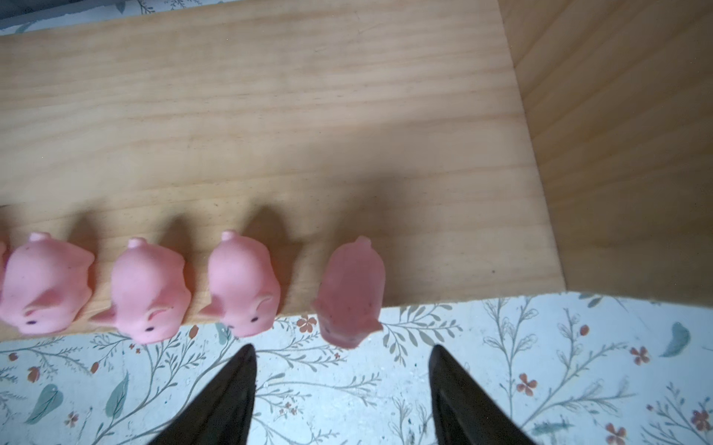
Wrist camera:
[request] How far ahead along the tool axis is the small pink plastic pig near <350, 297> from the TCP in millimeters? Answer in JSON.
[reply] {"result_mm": 22}
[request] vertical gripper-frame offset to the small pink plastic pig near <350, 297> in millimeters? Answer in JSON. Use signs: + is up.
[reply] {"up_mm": 7}
